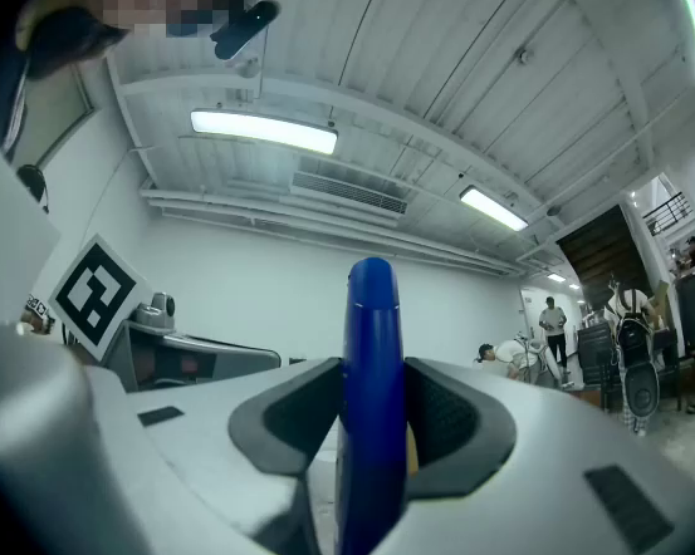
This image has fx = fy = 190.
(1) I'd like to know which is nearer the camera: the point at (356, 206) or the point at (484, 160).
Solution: the point at (484, 160)
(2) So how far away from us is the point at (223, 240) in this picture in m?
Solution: about 2.30 meters
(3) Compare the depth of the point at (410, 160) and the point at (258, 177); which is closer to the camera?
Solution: the point at (410, 160)
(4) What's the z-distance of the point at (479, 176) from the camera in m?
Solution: about 1.65 meters
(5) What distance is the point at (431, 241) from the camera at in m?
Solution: about 2.42 meters
